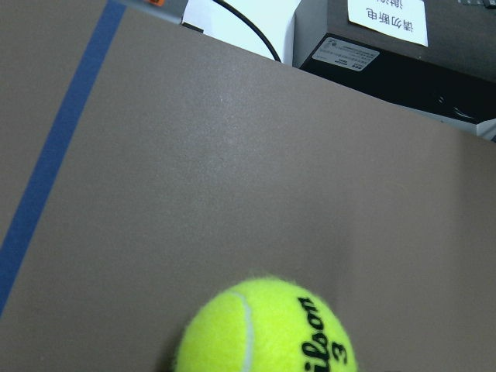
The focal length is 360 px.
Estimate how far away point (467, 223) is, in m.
0.23
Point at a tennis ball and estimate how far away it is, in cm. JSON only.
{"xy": [266, 325], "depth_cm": 12.0}
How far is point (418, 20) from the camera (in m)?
0.32
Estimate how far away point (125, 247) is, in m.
0.17
